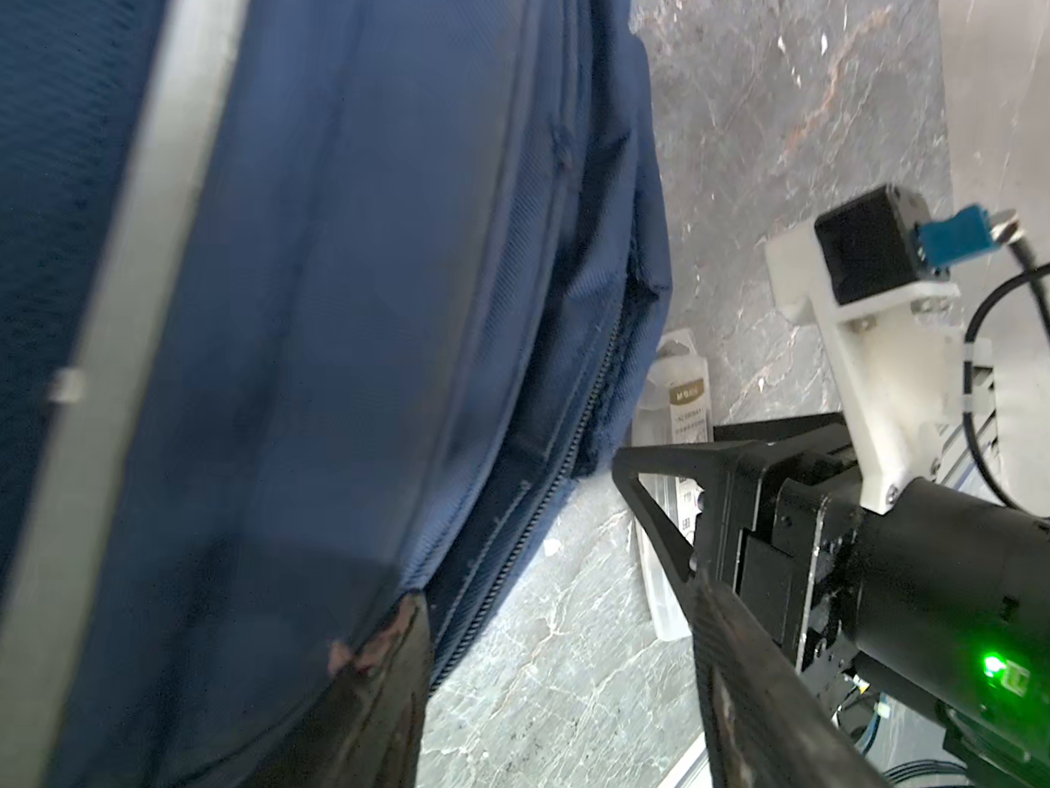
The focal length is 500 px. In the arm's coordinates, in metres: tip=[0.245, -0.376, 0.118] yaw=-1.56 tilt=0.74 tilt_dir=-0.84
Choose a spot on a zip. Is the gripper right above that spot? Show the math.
Zip: pixel (594, 394)
Where the gripper would land: (451, 539)
Gap right in the image ≈ 0.040 m
Gap up in the image ≈ 0.037 m
Image right, in the arm's axes = (cos(yaw), sin(yaw)) = (cos(-1.56), sin(-1.56)) = (0.011, -1.000)
Image up, in the arm's axes = (-sin(yaw), cos(yaw)) = (1.000, 0.011)
Move = gap right × image right + gap up × image up = 0.040 × (0.011, -1.000) + 0.037 × (1.000, 0.011) = (0.037, -0.040) m
Goal = tip + move = (0.245, -0.376) + (0.037, -0.040) = (0.282, -0.416) m
Distance to move = √(0.037² + (-0.040)²) = 0.054 m
Lined up (within 0.02 m)? 0.054 ≥ 0.02, so no
